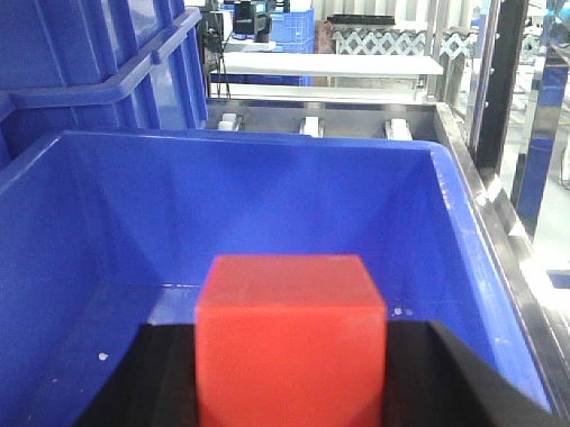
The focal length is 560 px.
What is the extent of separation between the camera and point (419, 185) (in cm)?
48.1

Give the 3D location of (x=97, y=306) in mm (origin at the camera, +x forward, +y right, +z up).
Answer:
(542, -181, -90)

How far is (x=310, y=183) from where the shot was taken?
19.67 inches

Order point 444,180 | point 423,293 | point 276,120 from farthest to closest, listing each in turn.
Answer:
1. point 276,120
2. point 423,293
3. point 444,180

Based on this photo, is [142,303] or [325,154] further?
[142,303]

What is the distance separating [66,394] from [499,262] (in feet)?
1.37

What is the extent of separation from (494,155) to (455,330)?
52.1 centimetres

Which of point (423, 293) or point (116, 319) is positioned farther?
point (116, 319)

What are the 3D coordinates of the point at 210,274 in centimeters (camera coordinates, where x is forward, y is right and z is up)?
(11.4, -1.5, -1.3)

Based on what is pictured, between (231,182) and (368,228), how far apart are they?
0.13 meters

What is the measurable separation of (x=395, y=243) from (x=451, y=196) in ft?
0.42

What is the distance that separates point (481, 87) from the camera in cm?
80.3

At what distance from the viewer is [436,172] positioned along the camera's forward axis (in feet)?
1.44

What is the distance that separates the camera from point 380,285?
1.803ft

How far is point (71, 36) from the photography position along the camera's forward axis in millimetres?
485

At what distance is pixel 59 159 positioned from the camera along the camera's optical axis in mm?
486

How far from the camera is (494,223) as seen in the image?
24.92 inches

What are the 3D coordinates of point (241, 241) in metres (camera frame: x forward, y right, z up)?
(0.537, -0.042, -0.027)

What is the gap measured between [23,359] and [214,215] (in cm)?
19.7

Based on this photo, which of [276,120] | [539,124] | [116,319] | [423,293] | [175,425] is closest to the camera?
[175,425]

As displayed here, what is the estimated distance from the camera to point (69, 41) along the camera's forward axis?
0.49 m

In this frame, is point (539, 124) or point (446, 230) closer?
point (446, 230)

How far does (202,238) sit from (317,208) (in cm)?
11.7
